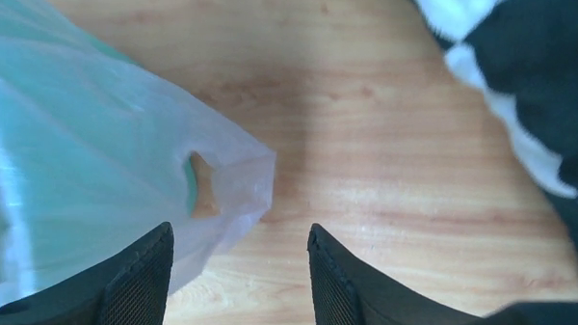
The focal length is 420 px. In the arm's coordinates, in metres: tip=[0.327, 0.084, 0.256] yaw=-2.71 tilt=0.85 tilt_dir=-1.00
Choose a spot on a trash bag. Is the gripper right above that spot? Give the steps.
Trash bag: at (34, 150)
Going straight down, the gripper lands at: (290, 192)
Error right in the image ≈ -0.079 m
Error up in the image ≈ 0.029 m
Image right, in the arm's axes = (cos(yaw), sin(yaw)) = (cos(-2.71), sin(-2.71)) = (-0.908, -0.418)
Image up, in the arm's axes = (-sin(yaw), cos(yaw)) = (0.418, -0.908)
Move = error right × image right + error up × image up = -0.079 × (-0.908, -0.418) + 0.029 × (0.418, -0.908) = (0.084, 0.007) m
Target = tip + move = (0.327, 0.084) + (0.084, 0.007) = (0.411, 0.091) m
Distance to move = √(0.084² + 0.007²) = 0.084 m
Lined up (within 0.02 m)? 0.084 ≥ 0.02, so no
